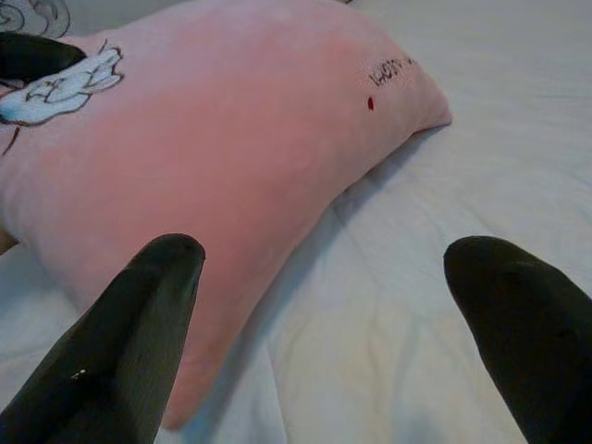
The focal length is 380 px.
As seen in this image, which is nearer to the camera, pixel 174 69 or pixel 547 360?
pixel 547 360

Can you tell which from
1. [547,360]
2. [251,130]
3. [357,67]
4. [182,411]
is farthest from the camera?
[357,67]

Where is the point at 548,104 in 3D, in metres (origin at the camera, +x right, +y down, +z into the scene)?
(0.275, -0.129, 0.415)

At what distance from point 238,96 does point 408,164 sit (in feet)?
0.600

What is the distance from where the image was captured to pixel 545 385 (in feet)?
0.221

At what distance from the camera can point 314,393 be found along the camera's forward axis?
0.714 feet

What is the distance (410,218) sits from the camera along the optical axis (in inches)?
11.95

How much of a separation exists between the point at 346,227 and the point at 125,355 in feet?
0.835

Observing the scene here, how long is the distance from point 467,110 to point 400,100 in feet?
0.461

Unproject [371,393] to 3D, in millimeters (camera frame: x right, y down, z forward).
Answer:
(41, 96, 211)

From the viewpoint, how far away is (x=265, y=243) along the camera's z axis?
23.0 centimetres

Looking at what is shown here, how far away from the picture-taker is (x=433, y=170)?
1.144 ft

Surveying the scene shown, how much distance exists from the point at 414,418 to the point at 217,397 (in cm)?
11.5

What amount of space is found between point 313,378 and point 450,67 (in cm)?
46.4

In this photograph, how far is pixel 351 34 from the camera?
1.045 ft

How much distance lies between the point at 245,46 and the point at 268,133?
0.089 meters

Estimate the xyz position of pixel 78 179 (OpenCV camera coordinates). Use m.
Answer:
(-0.128, -0.024, 0.218)

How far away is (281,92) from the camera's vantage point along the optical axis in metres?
0.262

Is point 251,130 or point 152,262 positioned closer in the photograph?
point 152,262

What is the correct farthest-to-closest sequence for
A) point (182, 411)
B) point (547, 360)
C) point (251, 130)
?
point (251, 130) > point (182, 411) > point (547, 360)

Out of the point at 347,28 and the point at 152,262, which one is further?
the point at 347,28

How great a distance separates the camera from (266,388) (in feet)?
0.740

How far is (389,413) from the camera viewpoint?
0.203m
